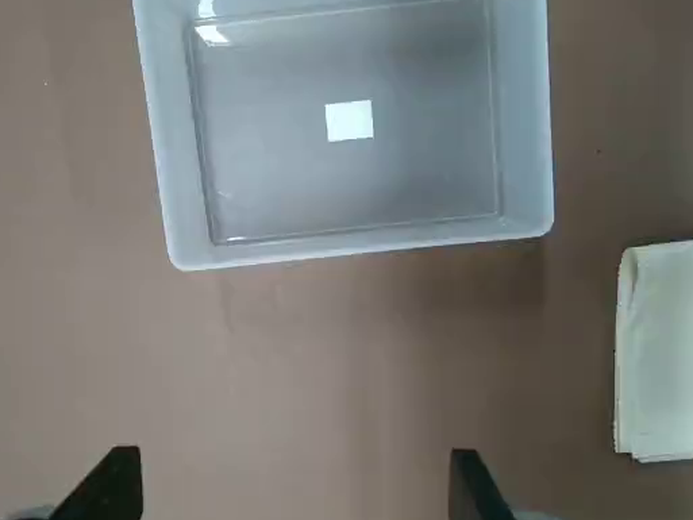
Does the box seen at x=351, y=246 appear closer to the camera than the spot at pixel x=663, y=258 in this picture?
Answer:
Yes
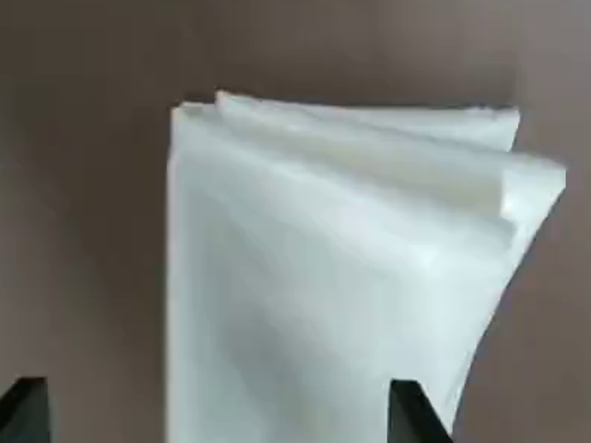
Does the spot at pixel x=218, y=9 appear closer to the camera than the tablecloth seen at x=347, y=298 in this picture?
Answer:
Yes
